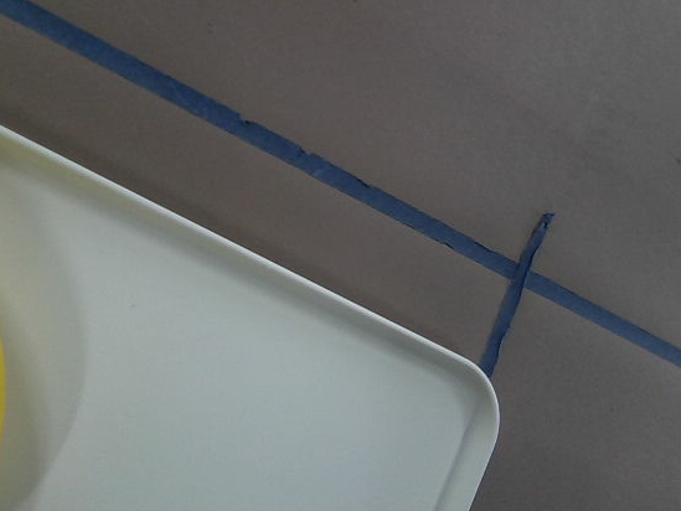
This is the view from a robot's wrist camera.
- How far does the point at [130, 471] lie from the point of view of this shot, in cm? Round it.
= 24
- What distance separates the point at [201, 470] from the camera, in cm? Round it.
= 25
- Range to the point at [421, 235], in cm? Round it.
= 29
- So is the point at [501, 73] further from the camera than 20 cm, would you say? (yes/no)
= Yes
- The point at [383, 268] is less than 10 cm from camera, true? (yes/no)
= No
